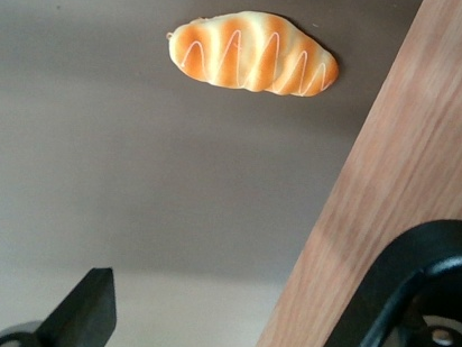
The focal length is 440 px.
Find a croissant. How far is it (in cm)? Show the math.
Pixel: (255, 51)
Edges: (170, 40), (336, 62)
Size in the image = sqrt((336 - 170)^2 + (62 - 40)^2) = 167 px
True size ≈ 13.1 cm
Distance = focal length * true size / size in the image = 440 * 13.1 / 167 = 34.5 cm
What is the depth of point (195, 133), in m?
0.382
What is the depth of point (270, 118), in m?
0.388
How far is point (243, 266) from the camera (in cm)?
46.4
